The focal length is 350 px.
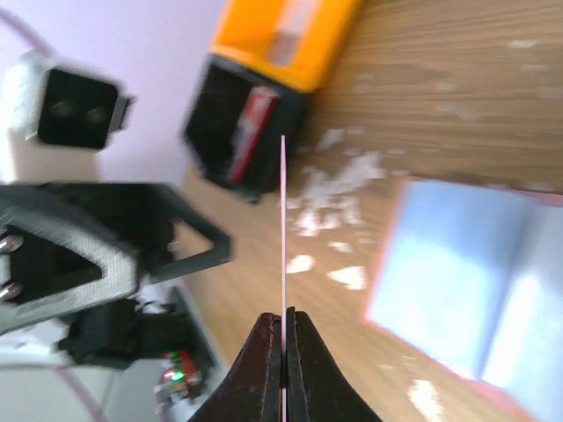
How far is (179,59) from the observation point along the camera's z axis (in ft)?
2.172

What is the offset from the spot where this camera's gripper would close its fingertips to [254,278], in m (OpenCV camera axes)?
(-0.031, 0.039, 0.282)

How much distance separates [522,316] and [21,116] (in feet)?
0.847

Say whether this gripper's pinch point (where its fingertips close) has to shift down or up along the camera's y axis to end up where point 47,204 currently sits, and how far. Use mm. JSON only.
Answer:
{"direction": "up", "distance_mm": 36}

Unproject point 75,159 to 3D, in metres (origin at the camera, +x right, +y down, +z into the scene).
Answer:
(-0.116, -0.030, 0.191)

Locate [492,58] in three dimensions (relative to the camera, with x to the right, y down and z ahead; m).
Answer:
(0.127, -0.093, 0.206)

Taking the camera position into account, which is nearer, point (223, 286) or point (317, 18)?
point (317, 18)

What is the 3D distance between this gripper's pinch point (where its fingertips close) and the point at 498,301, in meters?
0.127

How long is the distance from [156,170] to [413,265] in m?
0.615

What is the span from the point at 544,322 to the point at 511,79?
133 millimetres

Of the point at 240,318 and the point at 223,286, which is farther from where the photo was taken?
the point at 223,286

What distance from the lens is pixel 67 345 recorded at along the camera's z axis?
0.383m

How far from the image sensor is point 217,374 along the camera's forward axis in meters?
0.400

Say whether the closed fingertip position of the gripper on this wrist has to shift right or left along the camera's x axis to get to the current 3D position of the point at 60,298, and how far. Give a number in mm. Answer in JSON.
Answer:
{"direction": "left", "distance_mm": 92}

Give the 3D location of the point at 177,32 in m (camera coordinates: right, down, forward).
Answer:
(-0.200, -0.340, 0.647)

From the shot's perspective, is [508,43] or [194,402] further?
[194,402]

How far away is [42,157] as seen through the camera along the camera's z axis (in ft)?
0.588

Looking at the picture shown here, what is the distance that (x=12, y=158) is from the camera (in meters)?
0.172

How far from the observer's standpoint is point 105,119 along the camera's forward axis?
0.194 metres

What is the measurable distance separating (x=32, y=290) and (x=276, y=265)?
0.223 m

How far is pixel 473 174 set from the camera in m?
0.200

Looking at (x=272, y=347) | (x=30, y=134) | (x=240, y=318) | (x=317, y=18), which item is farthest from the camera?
(x=240, y=318)

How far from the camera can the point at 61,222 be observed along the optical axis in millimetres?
137

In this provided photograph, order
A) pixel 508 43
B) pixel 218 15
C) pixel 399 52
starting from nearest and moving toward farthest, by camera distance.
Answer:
1. pixel 508 43
2. pixel 399 52
3. pixel 218 15

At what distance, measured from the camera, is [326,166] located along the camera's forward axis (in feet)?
1.038

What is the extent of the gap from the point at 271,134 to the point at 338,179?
3.28 inches

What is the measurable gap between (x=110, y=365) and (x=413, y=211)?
0.398 meters
